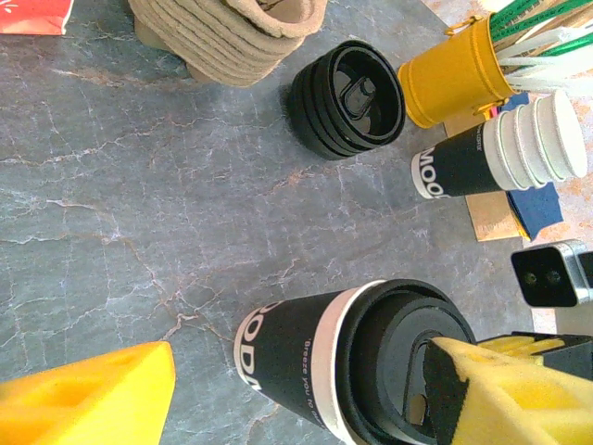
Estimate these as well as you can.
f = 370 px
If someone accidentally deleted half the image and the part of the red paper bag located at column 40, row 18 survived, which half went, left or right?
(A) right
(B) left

(A) right

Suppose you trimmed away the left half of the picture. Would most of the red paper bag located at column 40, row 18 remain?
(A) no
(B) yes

(A) no

